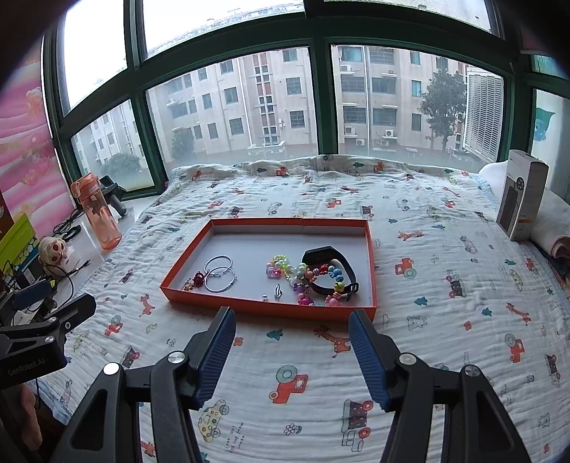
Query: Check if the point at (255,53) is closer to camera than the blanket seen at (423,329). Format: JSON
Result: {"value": false}
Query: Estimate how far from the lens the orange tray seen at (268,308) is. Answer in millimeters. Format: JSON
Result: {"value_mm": 272}
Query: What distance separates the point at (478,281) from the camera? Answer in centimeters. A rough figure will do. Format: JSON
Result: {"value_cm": 26}
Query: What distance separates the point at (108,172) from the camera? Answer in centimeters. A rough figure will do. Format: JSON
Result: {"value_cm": 83}
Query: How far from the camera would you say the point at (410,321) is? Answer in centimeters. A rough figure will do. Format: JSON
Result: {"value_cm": 24}
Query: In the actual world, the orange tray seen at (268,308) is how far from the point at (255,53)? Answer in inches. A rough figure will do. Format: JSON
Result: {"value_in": 25}
